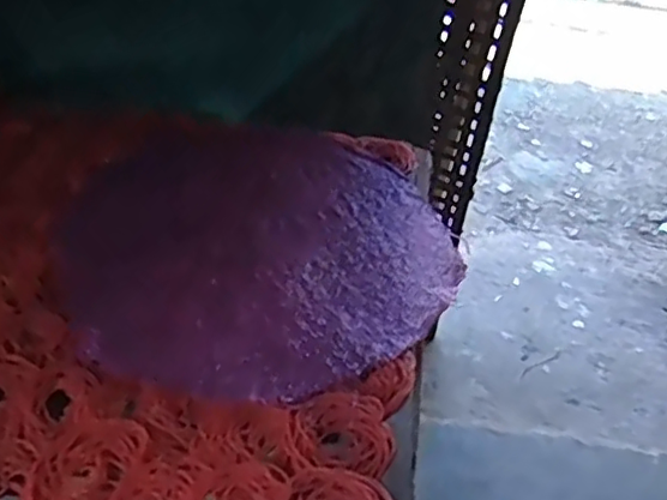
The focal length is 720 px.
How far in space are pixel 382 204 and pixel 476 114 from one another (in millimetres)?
563

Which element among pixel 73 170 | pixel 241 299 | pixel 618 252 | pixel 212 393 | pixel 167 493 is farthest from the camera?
pixel 618 252

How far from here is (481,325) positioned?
5.922ft

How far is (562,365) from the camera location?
1732 millimetres

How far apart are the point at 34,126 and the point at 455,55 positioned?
25.49 inches

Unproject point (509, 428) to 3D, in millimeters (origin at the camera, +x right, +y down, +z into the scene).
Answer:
(392, 399, 1602)

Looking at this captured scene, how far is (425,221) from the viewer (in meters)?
0.670

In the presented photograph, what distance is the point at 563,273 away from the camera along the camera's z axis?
1.951 meters

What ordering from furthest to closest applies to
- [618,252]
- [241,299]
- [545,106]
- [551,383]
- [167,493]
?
[545,106], [618,252], [551,383], [241,299], [167,493]

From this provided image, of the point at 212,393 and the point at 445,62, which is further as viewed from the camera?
the point at 445,62

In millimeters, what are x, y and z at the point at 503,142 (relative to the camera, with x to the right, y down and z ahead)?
(565, -359, 2390)

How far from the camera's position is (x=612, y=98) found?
8.091 feet

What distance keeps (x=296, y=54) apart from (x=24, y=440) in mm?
521

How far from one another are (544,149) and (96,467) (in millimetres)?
2140

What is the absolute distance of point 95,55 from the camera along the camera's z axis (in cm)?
79.1

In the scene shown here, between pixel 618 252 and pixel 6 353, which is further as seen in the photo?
pixel 618 252

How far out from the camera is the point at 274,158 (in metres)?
0.724

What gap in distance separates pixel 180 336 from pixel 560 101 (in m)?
2.263

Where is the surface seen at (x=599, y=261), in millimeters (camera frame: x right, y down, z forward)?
(747, 34, 2017)

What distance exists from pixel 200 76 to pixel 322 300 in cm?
36.1

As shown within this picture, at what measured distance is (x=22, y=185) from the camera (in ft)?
2.183

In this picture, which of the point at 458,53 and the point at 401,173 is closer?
the point at 401,173

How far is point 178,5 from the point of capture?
77.5 centimetres
